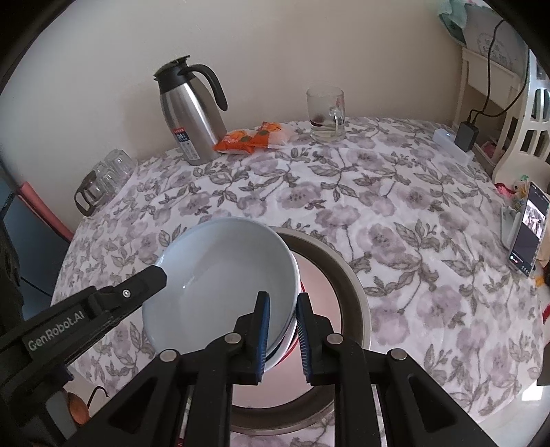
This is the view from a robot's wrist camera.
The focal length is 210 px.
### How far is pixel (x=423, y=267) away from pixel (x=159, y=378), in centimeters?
31.2

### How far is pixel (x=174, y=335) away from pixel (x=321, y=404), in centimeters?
14.1

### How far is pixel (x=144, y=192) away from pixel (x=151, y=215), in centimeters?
12.8

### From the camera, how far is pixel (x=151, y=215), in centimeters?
42.6

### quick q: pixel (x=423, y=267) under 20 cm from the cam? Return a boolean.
false

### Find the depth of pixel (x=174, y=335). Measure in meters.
0.130

